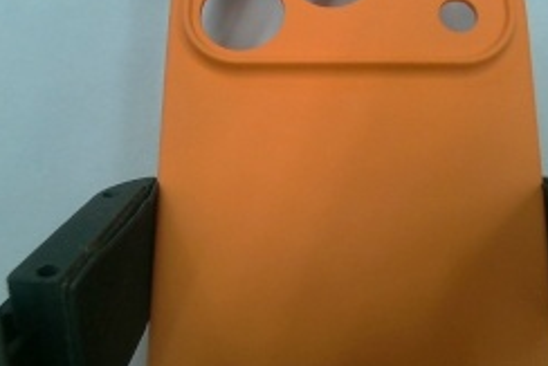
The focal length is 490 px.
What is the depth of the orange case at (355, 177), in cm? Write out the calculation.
Physical size: about 6.8 cm
Opposite edges: (160, 177), (540, 177)
Size in pixels = 540 - 160 = 380 px
Depth = focal length * physical size / size in pixels = 490 * 6.8 / 380 = 8.8 cm
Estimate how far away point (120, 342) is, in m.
0.074
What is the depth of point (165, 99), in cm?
9.0
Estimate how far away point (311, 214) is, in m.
0.084
